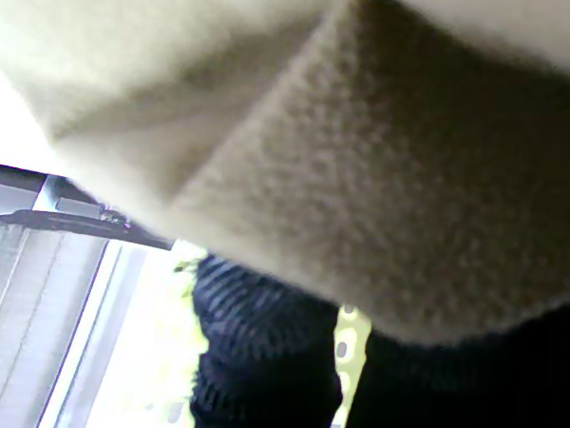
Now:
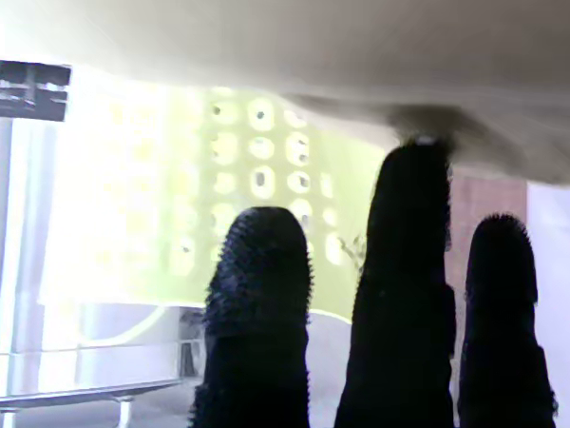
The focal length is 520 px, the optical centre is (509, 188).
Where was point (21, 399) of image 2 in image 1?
out of view
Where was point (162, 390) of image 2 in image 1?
out of view
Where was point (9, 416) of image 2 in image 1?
out of view
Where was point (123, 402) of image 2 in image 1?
out of view
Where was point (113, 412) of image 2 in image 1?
out of view
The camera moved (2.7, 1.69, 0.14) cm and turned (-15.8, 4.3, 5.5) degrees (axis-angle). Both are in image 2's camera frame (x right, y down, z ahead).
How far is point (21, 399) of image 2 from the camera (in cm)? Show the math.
In image 1: out of view, so can't triangulate
Depth by eye ≈ 41.9 cm
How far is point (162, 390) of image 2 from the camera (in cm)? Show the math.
In image 1: out of view, so can't triangulate
Depth by eye ≈ 45.7 cm
